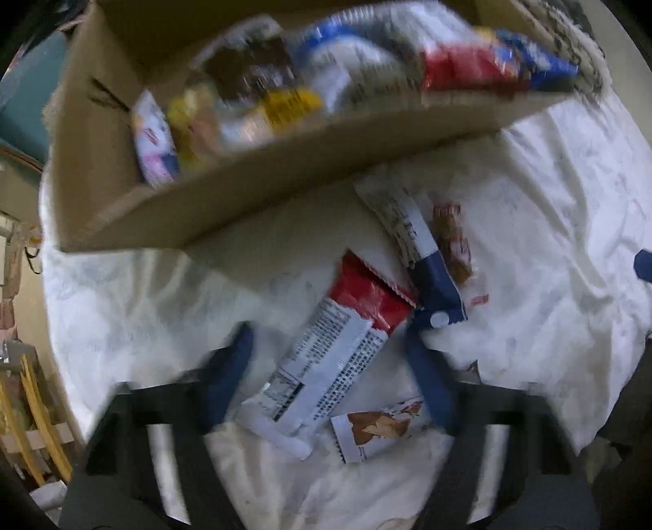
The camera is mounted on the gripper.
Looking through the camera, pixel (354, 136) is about 7.5cm away.
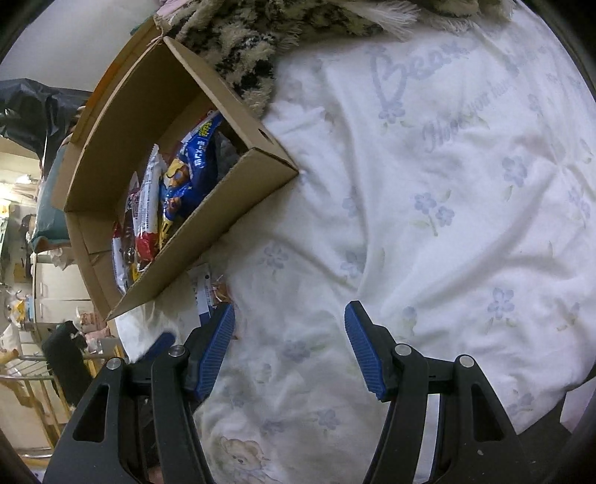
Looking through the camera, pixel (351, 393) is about 14.7cm away.
